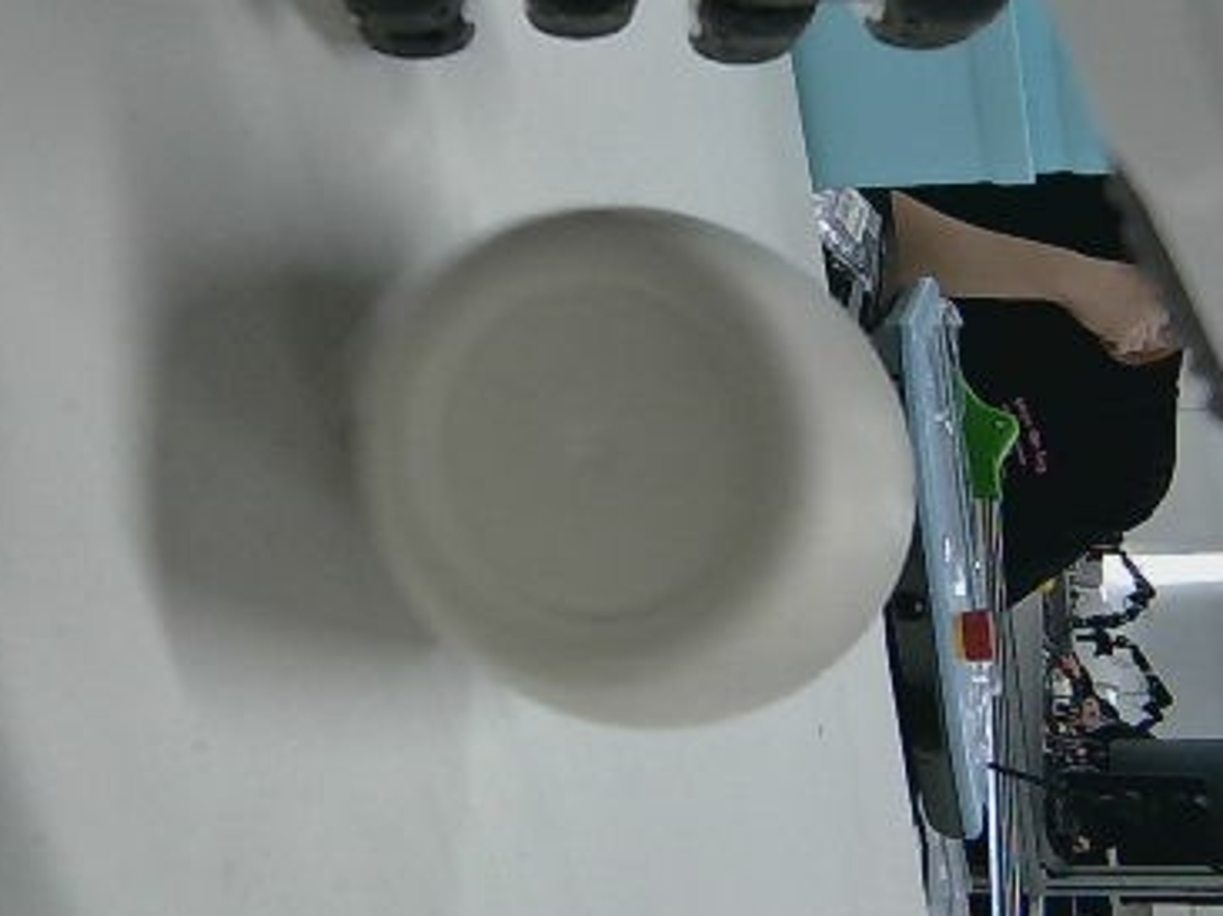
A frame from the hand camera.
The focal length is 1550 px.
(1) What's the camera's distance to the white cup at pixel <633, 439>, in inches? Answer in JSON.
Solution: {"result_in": 7.9}
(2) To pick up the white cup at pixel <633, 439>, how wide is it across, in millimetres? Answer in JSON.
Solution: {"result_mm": 75}
